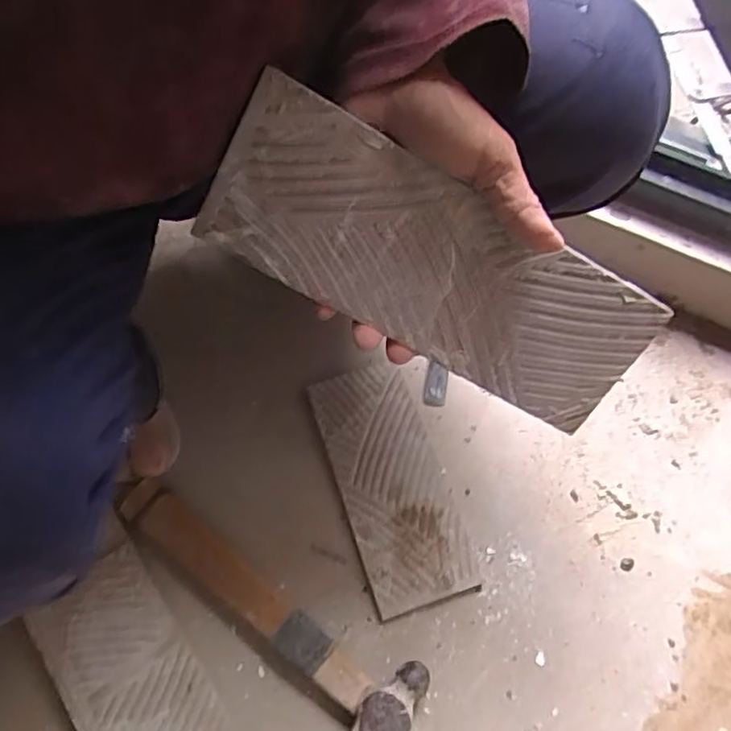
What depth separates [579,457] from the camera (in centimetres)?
59.7

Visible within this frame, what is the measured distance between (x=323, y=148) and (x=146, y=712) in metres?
0.444

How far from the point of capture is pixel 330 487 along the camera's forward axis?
0.577 meters

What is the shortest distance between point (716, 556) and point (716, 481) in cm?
7.1

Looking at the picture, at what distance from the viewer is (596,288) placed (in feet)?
1.128

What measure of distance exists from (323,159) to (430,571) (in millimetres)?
374

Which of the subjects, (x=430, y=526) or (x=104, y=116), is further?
(x=430, y=526)

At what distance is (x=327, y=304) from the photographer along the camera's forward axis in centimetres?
35.2

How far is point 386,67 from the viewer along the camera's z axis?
1.004 feet

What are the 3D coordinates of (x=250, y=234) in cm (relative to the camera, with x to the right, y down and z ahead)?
(-6.2, -7.0, 33.5)

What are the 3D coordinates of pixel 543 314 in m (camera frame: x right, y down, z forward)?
(0.100, -0.029, 0.352)

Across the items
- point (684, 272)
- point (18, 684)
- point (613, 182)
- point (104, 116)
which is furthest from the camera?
point (684, 272)

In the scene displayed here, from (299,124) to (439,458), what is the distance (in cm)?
37.1

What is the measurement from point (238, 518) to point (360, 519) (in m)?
0.109

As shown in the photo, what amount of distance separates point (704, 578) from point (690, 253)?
301 mm

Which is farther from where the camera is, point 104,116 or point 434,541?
point 434,541

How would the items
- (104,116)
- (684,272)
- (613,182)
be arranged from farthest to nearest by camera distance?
1. (684,272)
2. (613,182)
3. (104,116)

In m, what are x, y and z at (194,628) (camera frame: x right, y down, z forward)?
(-0.144, 0.221, 0.525)

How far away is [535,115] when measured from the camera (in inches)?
12.72

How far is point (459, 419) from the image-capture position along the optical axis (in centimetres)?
61.1

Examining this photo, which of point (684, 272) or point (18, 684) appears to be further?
point (684, 272)

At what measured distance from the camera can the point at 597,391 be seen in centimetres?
37.3

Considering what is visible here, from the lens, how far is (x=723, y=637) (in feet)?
1.770
